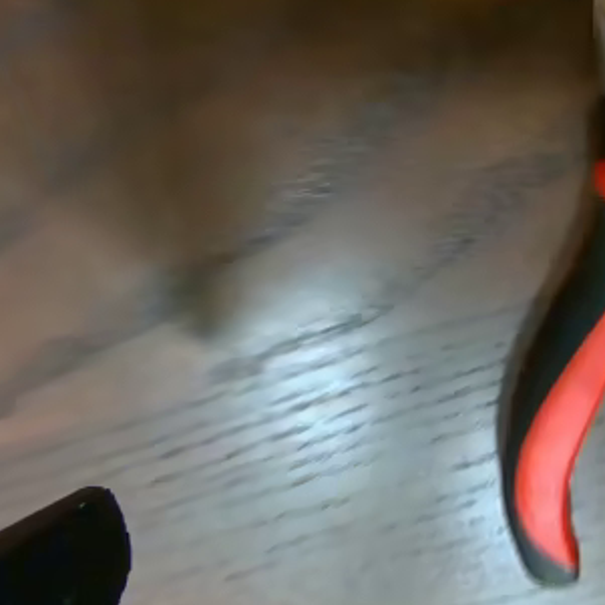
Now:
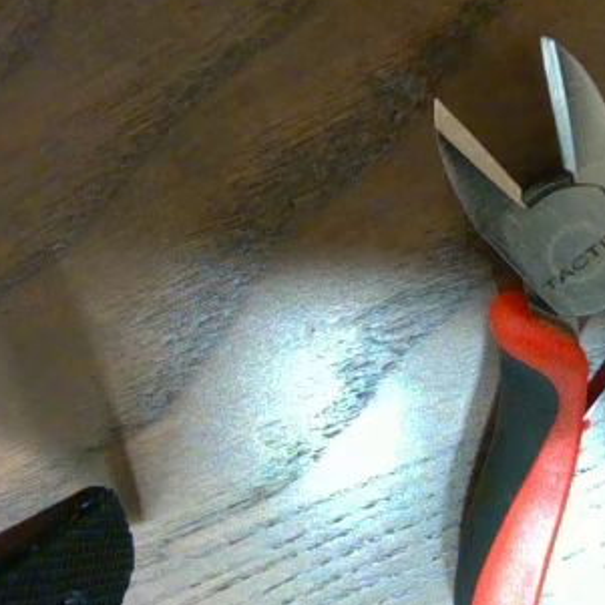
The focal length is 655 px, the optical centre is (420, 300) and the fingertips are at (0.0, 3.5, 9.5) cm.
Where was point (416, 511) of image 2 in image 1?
[482, 358]
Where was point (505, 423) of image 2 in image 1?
[590, 269]
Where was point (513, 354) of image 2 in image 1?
out of view
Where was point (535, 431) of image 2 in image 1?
out of view
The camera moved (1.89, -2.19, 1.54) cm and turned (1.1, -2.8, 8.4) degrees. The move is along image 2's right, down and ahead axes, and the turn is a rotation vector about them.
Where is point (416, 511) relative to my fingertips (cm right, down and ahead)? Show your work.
Match in image 1: (482, 358)
Lens distortion: small
With the camera's turn undone = (482, 358) rotated by (-1.1, 2.8, -8.4) degrees = (523, 359)
Parallax in y = 359 - 511 = -152 px
Pixels from centre = 359 - 300 = 59 px
Depth = (focal length * move down - pixels from centre * move ahead) / parallax = (655 * (-2.19) - 59 * 1.54) / (-152) = (-1434.45 - 90.86) / (-152) = -1525.31 / (-152) = 10.0 cm
Right of the camera = (x - centre x) * depth / focal length = (416 - 420) * 10.0 / 655 = -0.1 cm
Down from the camera = (y - centre y) * depth / focal length = (511 - 300) * 10.0 / 655 = 3.2 cm
From the fingertips = (right, down, depth) - fingertips = (-0.1, 3.2, 10.0) - (0.0, 3.5, 9.5) = (-0.1, -0.3, 0.5) cm
Would the fingertips close on that exact spot? maybe
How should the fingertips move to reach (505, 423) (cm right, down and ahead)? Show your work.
Match in image 1: (590, 269)
Lens distortion: small
With the camera's turn undone = (590, 269) rotated by (-1.1, 2.8, -8.4) degrees = (619, 254)
Parallax in y = 254 - 423 = -169 px
Pixels from centre = 254 - 300 = -46 px
Depth = (focal length * move down - pixels from centre * move ahead) / parallax = (655 * (-2.19) - (-46) * 1.54) / (-169) = (-1434.45 - (-70.84)) / (-169) = -1363.61 / (-169) = 8.1 cm
Right of the camera = (x - centre x) * depth / focal length = (505 - 420) * 8.1 / 655 = 1.1 cm
Down from the camera = (y - centre y) * depth / focal length = (423 - 300) * 8.1 / 655 = 1.5 cm
From the fingertips = (right, down, depth) - fingertips = (1.1, 1.5, 8.1) - (0.0, 3.5, 9.5) = (1.1, -2.0, -1.4) cm
Would the fingertips close on that exact spot? no
